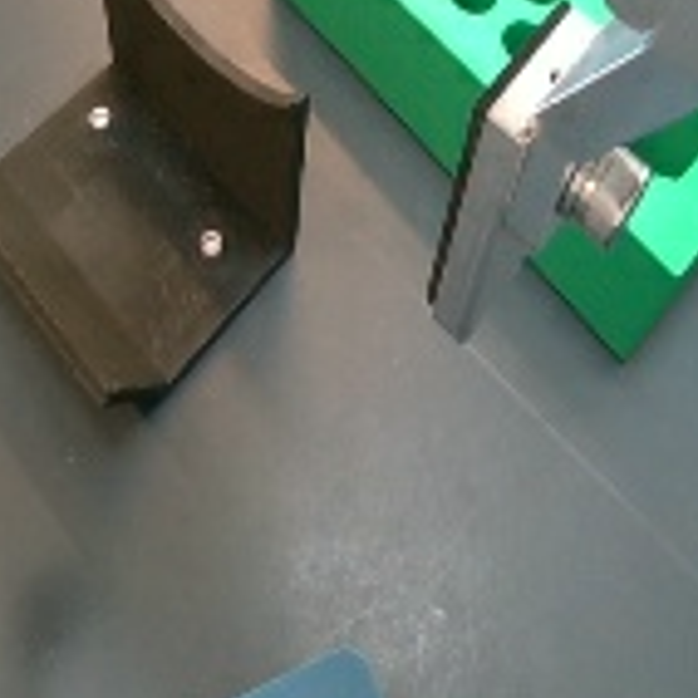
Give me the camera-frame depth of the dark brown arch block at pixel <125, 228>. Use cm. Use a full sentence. The z-distance from the camera to the dark brown arch block at pixel <125, 228> is 32.7 cm.
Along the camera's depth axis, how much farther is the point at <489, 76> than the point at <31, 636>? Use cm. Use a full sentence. Along the depth axis, the point at <489, 76> lies beyond the point at <31, 636> by 5.7 cm.
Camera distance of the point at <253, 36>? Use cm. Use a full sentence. The distance from the camera to the point at <253, 36> is 38.9 cm.
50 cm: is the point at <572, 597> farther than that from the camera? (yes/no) no
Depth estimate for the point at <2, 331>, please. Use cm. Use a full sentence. The z-distance from the camera to the point at <2, 331> is 30.9 cm.
